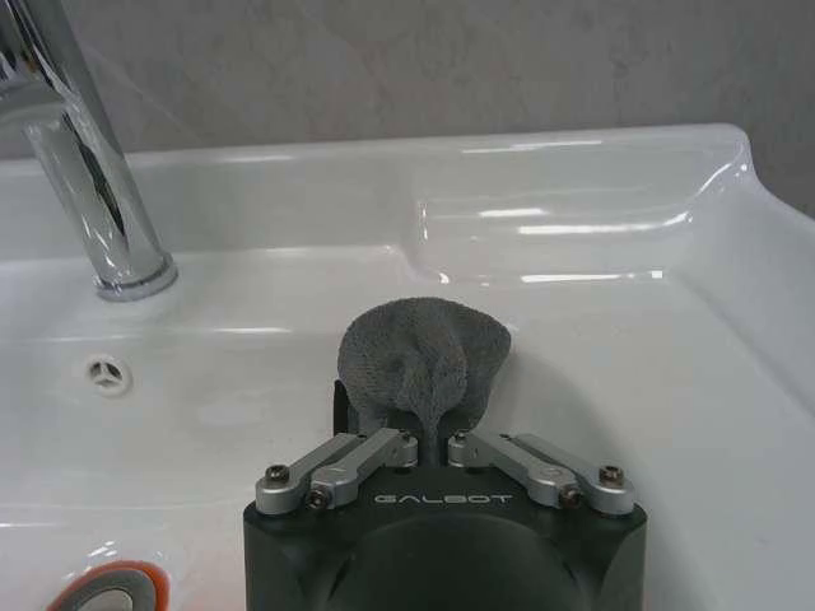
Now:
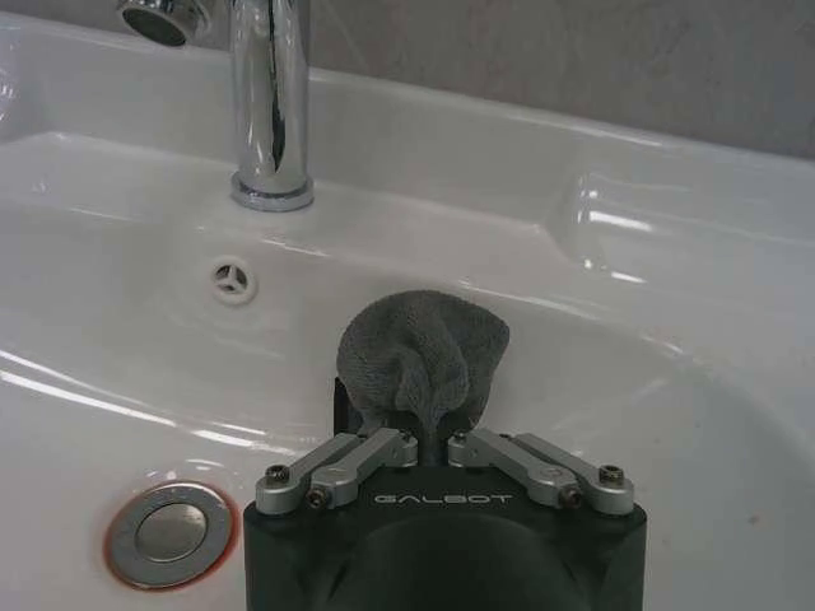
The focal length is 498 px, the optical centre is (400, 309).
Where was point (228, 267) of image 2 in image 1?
[99, 364]
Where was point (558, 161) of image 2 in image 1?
[392, 184]
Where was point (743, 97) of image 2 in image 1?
[545, 84]
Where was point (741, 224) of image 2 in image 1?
[572, 202]
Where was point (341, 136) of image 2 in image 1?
[191, 210]
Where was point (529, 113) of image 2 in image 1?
[353, 147]
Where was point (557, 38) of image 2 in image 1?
[359, 73]
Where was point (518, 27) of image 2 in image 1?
[321, 72]
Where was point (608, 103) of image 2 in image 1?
[426, 118]
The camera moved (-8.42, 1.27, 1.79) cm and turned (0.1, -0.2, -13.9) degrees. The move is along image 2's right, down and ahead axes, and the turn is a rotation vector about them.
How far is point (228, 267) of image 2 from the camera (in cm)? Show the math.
Same point in image 1: (99, 364)
Lens distortion: small
Without the rotation = (99, 364) rotated by (-0.1, 0.2, 13.9) degrees = (97, 291)
Shift in x = 97 - 228 = -131 px
Pixels from centre = 97 - 400 = -303 px
Depth = (focal length * move right - pixels from centre * move ahead) / shift = (498 * (-8.42) - (-303) * 1.79) / (-131) = (-4193.16 - (-542.37)) / (-131) = -3650.79 / (-131) = 27.9 cm
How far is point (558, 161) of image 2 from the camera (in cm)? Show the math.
Same point in image 1: (392, 184)
Lens distortion: small
Without the rotation = (392, 184) rotated by (-0.1, 0.2, 13.9) degrees = (424, 187)
Shift in x = 424 - 558 = -134 px
Pixels from centre = 424 - 400 = 24 px
Depth = (focal length * move right - pixels from centre * move ahead) / shift = (498 * (-8.42) - 24 * 1.79) / (-134) = (-4193.16 - 42.96) / (-134) = -4236.12 / (-134) = 31.6 cm
